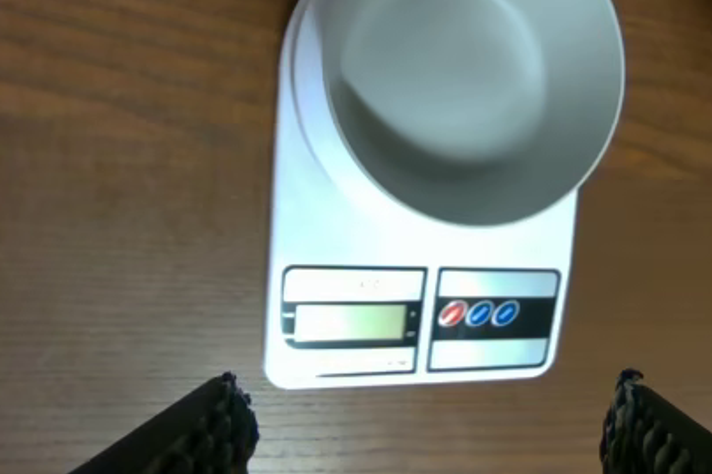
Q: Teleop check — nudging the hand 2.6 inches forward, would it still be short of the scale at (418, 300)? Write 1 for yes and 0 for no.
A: 1
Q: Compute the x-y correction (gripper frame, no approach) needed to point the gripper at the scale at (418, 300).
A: left 0.3 inches; down 3.5 inches
